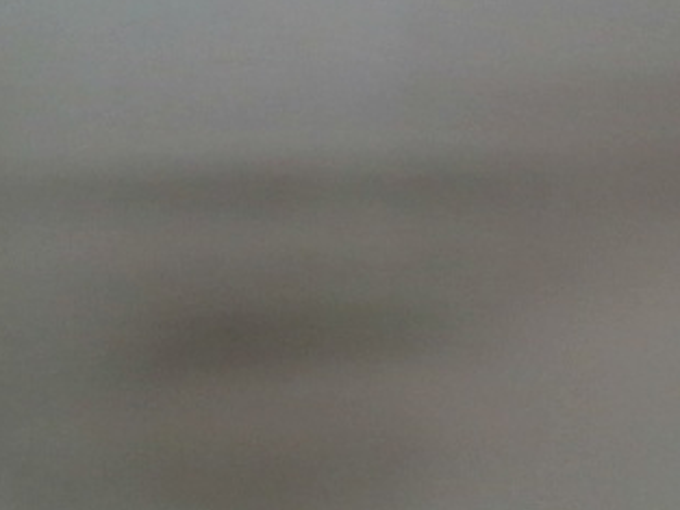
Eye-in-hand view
**Question:** How far away from the viewer does point (468, 228) sit?
A. 292 millimeters B. 540 millimeters C. 999 millimeters D. 158 millimeters
**Answer:** B. 540 millimeters

**Question:** Is point (605, 365) nearer than 300 millimeters to the camera or not?
A. Yes B. No
**Answer:** B. No

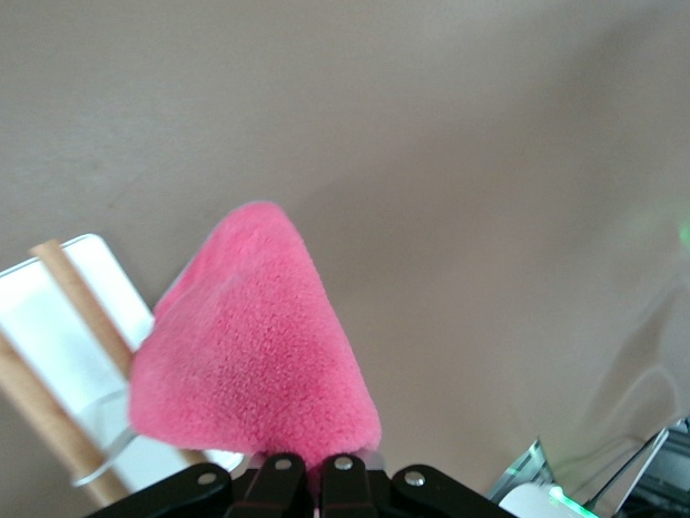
**Question:** How far away from the viewer does point (574, 306) sit?
A. 448 millimeters B. 654 millimeters C. 954 millimeters
**Answer:** B. 654 millimeters

**Question:** Is point (334, 470) nearer than 200 millimeters to the camera or not?
A. No B. Yes
**Answer:** B. Yes

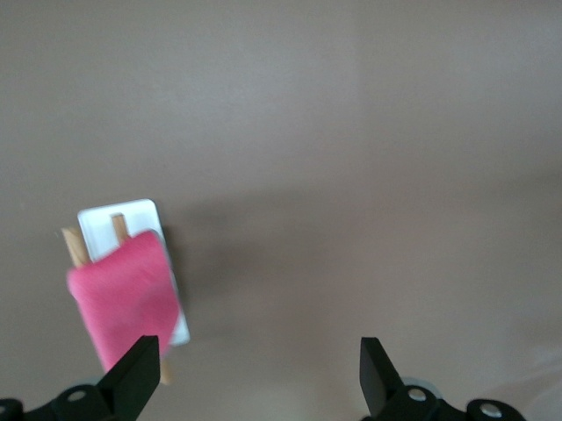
**Question:** How far away from the viewer does point (315, 278) sit?
A. 393 millimeters B. 265 millimeters C. 584 millimeters
**Answer:** C. 584 millimeters

**Question:** Is point (241, 75) nearer than 300 millimeters to the camera or not?
A. Yes B. No
**Answer:** B. No

